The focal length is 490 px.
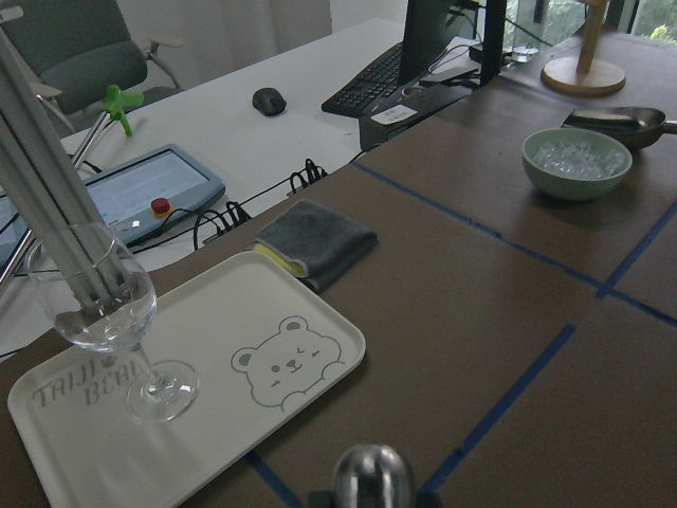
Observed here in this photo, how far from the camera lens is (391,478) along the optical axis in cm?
15.5

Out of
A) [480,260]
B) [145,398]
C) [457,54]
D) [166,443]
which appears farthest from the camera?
[457,54]

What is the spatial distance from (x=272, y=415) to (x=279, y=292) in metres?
0.155

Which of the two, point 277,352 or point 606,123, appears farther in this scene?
point 606,123

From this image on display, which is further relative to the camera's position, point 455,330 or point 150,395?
point 455,330

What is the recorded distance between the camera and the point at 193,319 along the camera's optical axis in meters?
0.548

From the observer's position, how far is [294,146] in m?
1.022

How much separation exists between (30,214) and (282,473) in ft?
1.074

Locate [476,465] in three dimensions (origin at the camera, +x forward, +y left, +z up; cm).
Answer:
(40.9, -11.4, -17.3)

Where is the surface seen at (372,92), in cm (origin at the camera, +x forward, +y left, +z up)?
(115.8, -7.9, 38.7)

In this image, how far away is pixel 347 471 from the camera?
6.26 inches

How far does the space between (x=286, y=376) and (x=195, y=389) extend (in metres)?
0.089

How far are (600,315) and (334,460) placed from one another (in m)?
0.314

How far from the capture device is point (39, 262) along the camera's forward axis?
34.6cm

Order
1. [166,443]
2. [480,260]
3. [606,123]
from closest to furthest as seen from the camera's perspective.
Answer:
[166,443]
[480,260]
[606,123]

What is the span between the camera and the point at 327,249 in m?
0.595

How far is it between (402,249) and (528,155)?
9.08 inches

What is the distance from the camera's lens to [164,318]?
0.552 metres

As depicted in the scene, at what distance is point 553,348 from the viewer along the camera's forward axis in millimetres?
489

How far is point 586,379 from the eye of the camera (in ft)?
1.511

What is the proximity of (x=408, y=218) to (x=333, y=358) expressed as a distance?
0.797 feet

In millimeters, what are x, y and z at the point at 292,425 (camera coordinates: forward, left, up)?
(446, 42, -153)

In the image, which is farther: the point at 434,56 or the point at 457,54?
the point at 457,54
